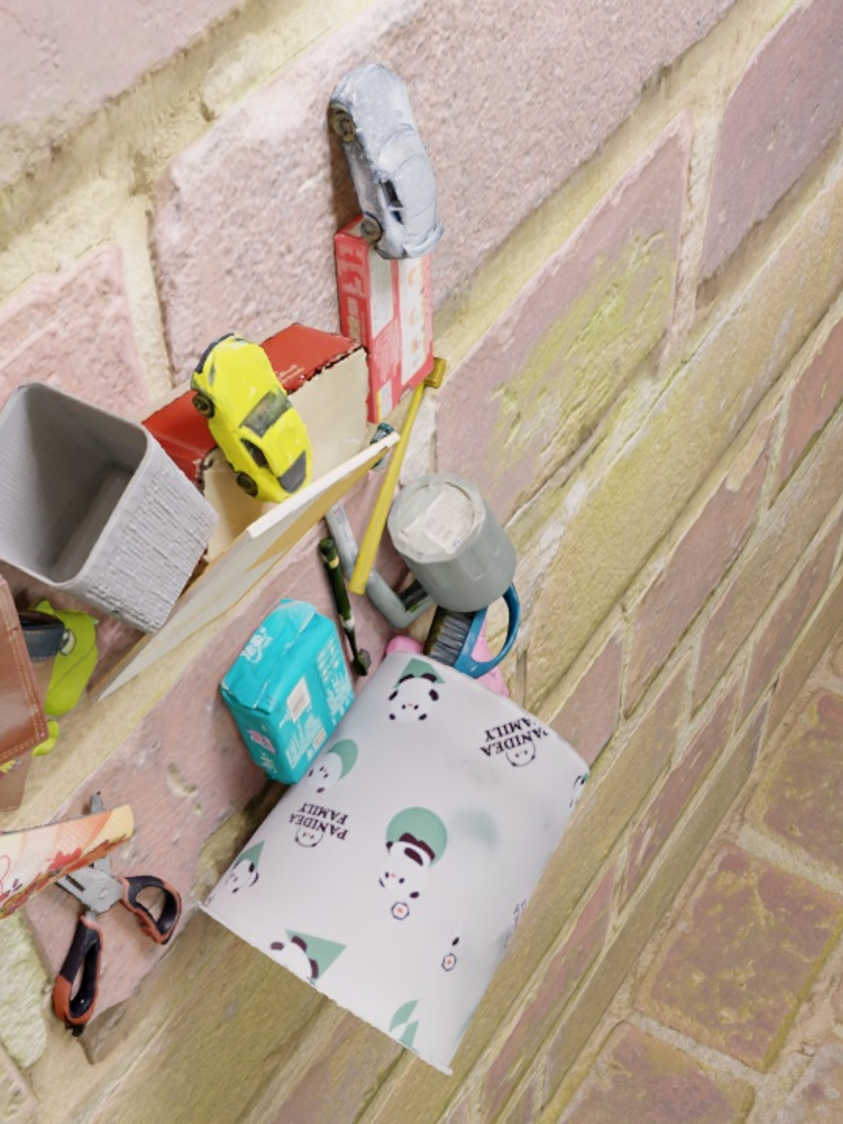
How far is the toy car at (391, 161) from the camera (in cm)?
88.0
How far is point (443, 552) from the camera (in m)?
1.115
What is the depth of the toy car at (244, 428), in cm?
78.0
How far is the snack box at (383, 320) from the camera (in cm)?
97.9
